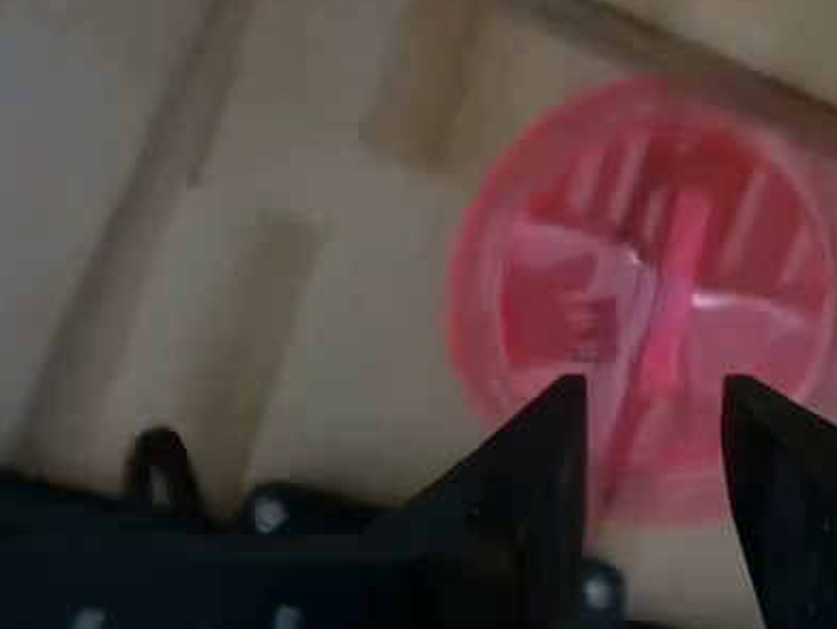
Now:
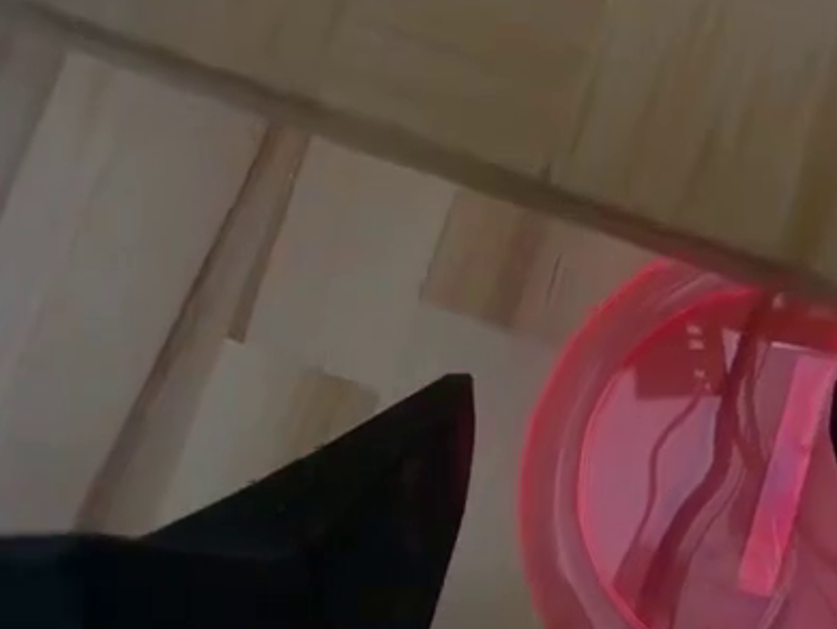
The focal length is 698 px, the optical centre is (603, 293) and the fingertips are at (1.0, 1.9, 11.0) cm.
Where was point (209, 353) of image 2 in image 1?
[169, 198]
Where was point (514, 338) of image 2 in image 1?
[435, 184]
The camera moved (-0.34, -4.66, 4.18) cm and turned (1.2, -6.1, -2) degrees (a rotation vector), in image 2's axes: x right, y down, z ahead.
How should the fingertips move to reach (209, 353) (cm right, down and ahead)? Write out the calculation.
Match in image 1: (169, 198)
Lens distortion: small
With the camera's turn undone = (169, 198) rotated by (-1.2, 6.1, 2) degrees = (270, 205)
Shift in y = 205 - 353 = -148 px
Pixels from centre = 205 - 293 = -88 px
Depth = (focal length × move down - pixels from centre × move ahead) / shift = (698 × (-4.66) - (-88) × 4.18) / (-148) = (-3252.68 - (-367.84)) / (-148) = -2884.84 / (-148) = 19.5 cm
Right of the camera = (x - centre x) × depth / focal length = (209 - 603) × 19.5 / 698 = -11.0 cm
Down from the camera = (y - centre y) × depth / focal length = (353 - 293) × 19.5 / 698 = 1.7 cm
Offset = (right, down, depth) - fingertips = (-11.0, 1.7, 19.5) - (1.0, 1.9, 11.0) = (-12.0, -0.2, 8.5) cm
If I closed now, would that point be between the fingertips? no
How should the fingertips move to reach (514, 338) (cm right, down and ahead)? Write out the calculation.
Match in image 1: (435, 184)
Lens distortion: small
With the camera's turn undone = (435, 184) rotated by (-1.2, 6.1, 2) degrees = (516, 197)
Shift in y = 197 - 338 = -141 px
Pixels from centre = 197 - 293 = -96 px
Depth = (focal length × move down - pixels from centre × move ahead) / shift = (698 × (-4.66) - (-96) × 4.18) / (-141) = (-3252.68 - (-401.28)) / (-141) = -2851.4 / (-141) = 20.2 cm
Right of the camera = (x - centre x) × depth / focal length = (514 - 603) × 20.2 / 698 = -2.6 cm
Down from the camera = (y - centre y) × depth / focal length = (338 - 293) × 20.2 / 698 = 1.3 cm
Offset = (right, down, depth) - fingertips = (-2.6, 1.3, 20.2) - (1.0, 1.9, 11.0) = (-3.6, -0.6, 9.2) cm
If I closed now, would that point be between the fingertips? no
